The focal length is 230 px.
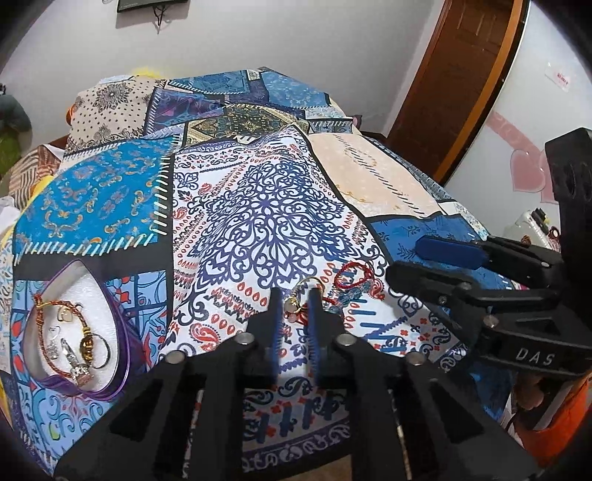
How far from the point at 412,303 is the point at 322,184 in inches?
5.22

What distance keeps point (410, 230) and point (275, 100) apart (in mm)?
558

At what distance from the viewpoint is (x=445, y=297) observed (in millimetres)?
91

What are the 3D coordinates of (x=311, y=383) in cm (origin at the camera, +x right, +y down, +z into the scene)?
(0.7, 6.8, 9.1)

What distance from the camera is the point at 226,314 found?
111 mm

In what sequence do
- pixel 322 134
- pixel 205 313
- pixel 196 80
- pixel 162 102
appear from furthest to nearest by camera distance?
pixel 196 80
pixel 162 102
pixel 322 134
pixel 205 313

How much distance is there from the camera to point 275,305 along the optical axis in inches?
4.05

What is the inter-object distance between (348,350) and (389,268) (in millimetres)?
66

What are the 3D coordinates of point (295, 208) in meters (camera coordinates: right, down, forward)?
(-0.001, -0.022, 0.165)

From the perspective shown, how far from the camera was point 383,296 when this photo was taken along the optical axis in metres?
0.135

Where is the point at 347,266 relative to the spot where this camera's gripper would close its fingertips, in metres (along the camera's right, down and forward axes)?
(0.034, -0.016, 0.016)

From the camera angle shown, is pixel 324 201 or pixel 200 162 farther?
pixel 200 162

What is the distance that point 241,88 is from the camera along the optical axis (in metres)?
0.582

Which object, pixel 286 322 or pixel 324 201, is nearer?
pixel 286 322

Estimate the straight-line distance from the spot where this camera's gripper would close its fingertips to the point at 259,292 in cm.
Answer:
2.3

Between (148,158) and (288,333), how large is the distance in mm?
272

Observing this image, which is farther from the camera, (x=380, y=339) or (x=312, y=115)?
(x=312, y=115)

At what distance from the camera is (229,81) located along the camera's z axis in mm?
599

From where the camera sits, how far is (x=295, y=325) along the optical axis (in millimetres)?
116

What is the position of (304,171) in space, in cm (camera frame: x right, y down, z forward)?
(0.7, -6.2, 20.4)

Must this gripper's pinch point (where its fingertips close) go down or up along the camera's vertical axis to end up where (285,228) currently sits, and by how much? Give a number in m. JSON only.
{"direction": "up", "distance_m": 0.042}

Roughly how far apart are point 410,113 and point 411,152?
37.8 centimetres

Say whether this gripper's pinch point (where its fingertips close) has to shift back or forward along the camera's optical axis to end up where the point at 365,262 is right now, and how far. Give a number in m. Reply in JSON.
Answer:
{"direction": "forward", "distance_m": 0.021}

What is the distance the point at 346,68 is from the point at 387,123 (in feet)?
2.770

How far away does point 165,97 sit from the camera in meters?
0.409

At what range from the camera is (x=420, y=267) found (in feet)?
0.359

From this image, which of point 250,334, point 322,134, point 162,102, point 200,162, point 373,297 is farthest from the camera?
point 162,102
